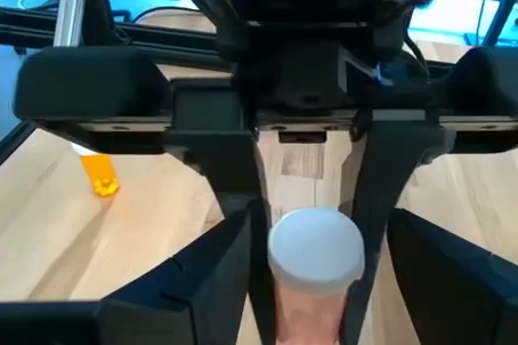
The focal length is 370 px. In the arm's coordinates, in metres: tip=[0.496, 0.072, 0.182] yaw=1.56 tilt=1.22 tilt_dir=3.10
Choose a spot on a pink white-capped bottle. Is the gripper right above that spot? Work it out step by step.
Pink white-capped bottle: at (314, 238)
Going straight down, the gripper lands at: (326, 223)
Gap right in the picture ≈ -0.004 m
Gap up in the picture ≈ -0.006 m
Picture right, in the arm's axes = (cos(yaw), sin(yaw)) = (cos(1.56), sin(1.56)) = (0.011, 1.000)
Picture up, in the arm's axes = (-sin(yaw), cos(yaw)) = (-1.000, 0.011)
Move = gap right × picture right + gap up × picture up = -0.004 × (0.011, 1.000) + (-0.006) × (-1.000, 0.011) = (0.006, -0.004) m
New position = tip + move = (0.496, 0.072) + (0.006, -0.004) = (0.502, 0.068) m
Distance to move = √(0.006² + (-0.004)²) = 0.007 m
Lined up (within 0.02 m)? 0.007 < 0.02, so yes
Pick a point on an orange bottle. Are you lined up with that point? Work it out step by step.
Orange bottle: at (96, 161)
Going straight down, the gripper lands at: (326, 223)
Gap right in the picture ≈ -0.167 m
Gap up in the picture ≈ 0.167 m
Picture right, in the arm's axes = (cos(yaw), sin(yaw)) = (cos(1.56), sin(1.56)) = (0.011, 1.000)
Picture up, in the arm's axes = (-sin(yaw), cos(yaw)) = (-1.000, 0.011)
Move = gap right × picture right + gap up × picture up = -0.167 × (0.011, 1.000) + 0.167 × (-1.000, 0.011) = (-0.169, -0.165) m
New position = tip + move = (0.496, 0.072) + (-0.169, -0.165) = (0.327, -0.093) m
Distance to move = √((-0.169)² + (-0.165)²) = 0.236 m
Lined up (within 0.02 m)? 0.236 ≥ 0.02, so no
